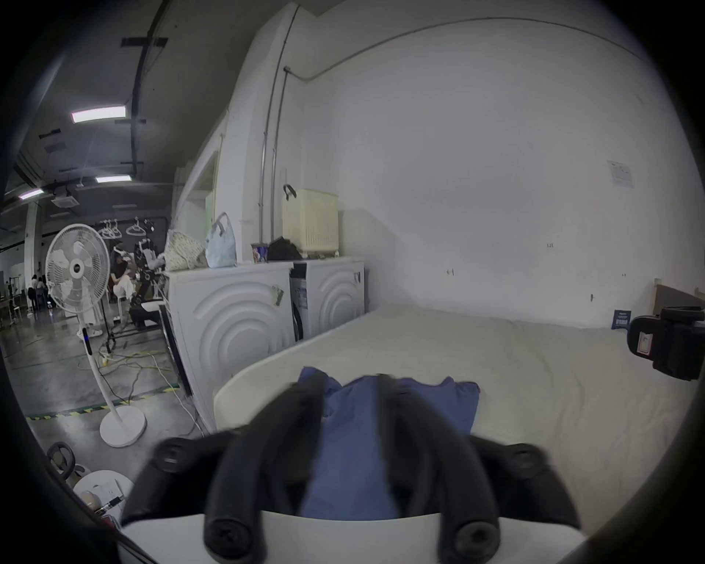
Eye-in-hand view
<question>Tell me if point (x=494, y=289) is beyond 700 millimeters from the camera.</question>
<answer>Yes.</answer>
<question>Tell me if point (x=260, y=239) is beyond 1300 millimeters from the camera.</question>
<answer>Yes.</answer>
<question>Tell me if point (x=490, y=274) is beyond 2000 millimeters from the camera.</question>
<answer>No.</answer>
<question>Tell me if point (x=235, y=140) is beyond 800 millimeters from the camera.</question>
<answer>Yes.</answer>
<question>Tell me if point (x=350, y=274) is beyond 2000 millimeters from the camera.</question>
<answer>No.</answer>
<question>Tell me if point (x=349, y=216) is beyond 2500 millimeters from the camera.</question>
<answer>No.</answer>
